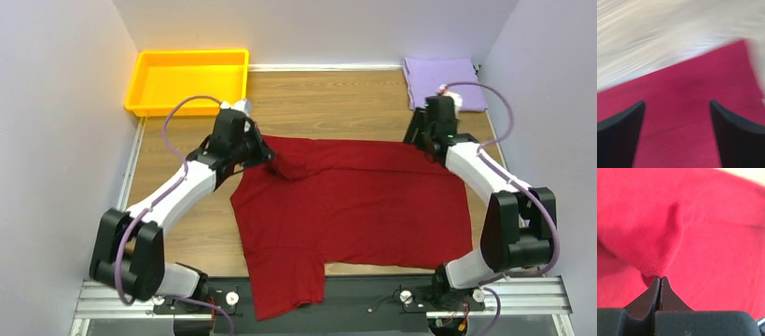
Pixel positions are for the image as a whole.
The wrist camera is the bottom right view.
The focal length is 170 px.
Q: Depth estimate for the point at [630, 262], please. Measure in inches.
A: 8.9 inches
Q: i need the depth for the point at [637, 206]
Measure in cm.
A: 23.8 centimetres
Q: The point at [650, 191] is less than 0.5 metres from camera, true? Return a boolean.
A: true
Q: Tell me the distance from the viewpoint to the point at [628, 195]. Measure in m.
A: 0.229 metres
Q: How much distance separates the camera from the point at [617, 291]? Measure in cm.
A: 23.1 centimetres
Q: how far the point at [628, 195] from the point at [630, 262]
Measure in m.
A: 0.093 metres
